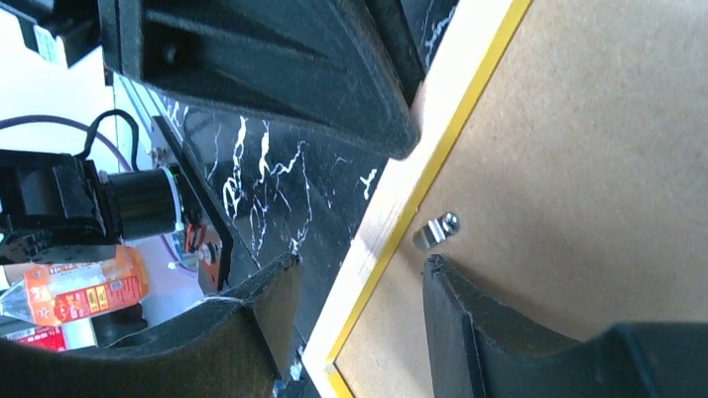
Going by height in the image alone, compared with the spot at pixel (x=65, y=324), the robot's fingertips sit higher.
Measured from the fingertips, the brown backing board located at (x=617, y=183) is 84 millimeters away.
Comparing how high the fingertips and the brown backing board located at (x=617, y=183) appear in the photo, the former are lower.
